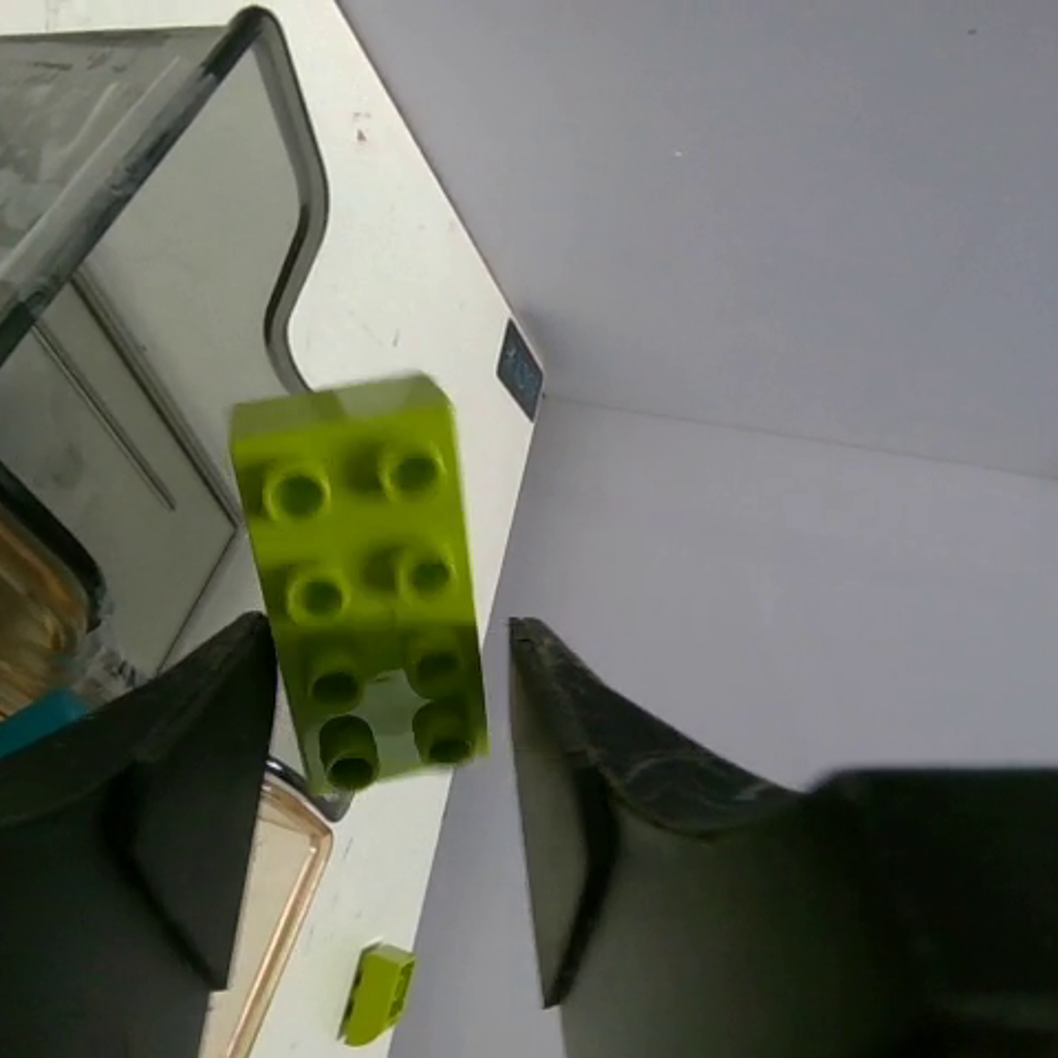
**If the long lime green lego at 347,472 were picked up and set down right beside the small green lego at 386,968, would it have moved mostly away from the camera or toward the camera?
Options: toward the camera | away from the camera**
away from the camera

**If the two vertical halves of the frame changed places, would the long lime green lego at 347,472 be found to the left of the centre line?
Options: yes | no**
no

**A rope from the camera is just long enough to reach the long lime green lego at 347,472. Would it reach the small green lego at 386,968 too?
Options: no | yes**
no

